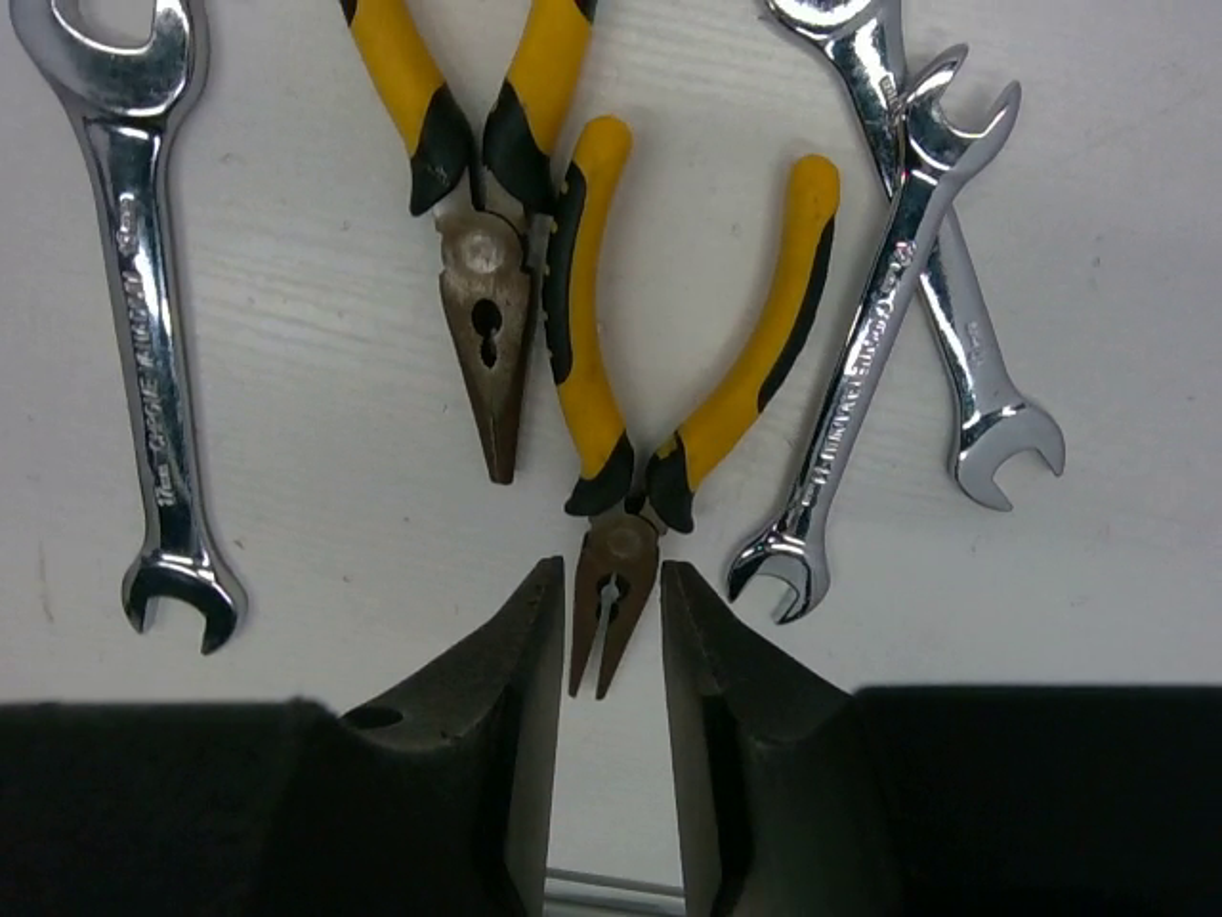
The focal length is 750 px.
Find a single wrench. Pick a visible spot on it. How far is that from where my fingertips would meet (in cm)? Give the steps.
Where the fingertips would meet: pixel (610, 582), depth ~ 14.9 cm
Single wrench: pixel (144, 327), depth ~ 18.7 cm
Ahead = object depth - fingertip depth = 18.7 - 14.9 = 3.8 cm
Right of the fingertips ~ -11.8 cm
Down from the fingertips ~ -5.8 cm
Straight-line distance = sqrt(ahead**2 + right**2 + down**2) = sqrt(3.8**2 + (-11.8)**2 + (-5.8)**2) = 13.7 cm
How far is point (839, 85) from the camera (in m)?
0.166
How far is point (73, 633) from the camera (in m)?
0.228
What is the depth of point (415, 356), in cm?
19.1
